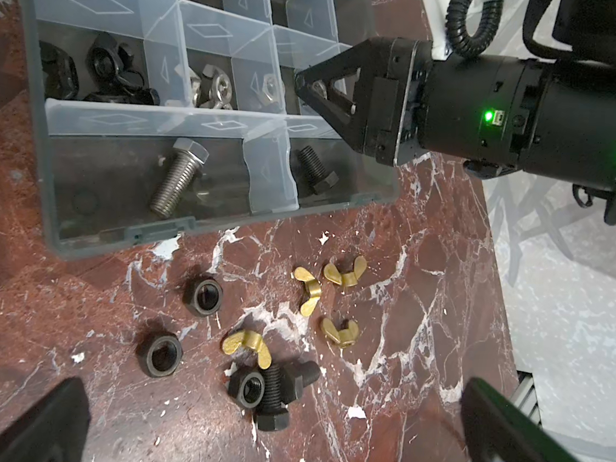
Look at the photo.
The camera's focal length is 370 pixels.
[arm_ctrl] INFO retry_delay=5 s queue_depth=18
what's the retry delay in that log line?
The retry delay is 5 s.
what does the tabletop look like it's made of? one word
Marble
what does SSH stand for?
Secure Shell
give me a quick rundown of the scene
A clear divided plastic box holding nuts and bolts sits on a reddish veined surface, with more loose hardware in front of it. The loose pieces include brass-colored wing nuts, dark nuts and dark bolts. A black robotic arm with a small green light reaches in from the upper right.
Find the left/right offset of the silver screw at (177, 181) relative to the tips of the gripper. Report lengths in meters.
Left 0.064 m.
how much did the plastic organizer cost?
I can't tell its price from the photo.
